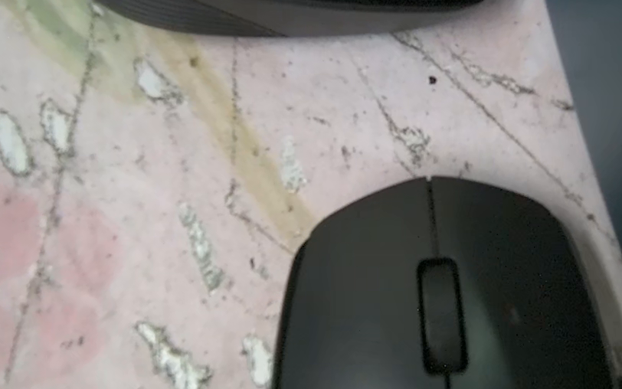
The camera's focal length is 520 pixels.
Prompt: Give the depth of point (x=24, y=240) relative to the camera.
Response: About 0.125 m

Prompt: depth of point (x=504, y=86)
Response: About 0.108 m

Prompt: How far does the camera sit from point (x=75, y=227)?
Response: About 0.123 m

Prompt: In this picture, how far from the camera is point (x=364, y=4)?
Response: About 0.097 m

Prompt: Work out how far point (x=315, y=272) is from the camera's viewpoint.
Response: About 0.093 m

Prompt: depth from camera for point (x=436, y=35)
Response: About 0.113 m

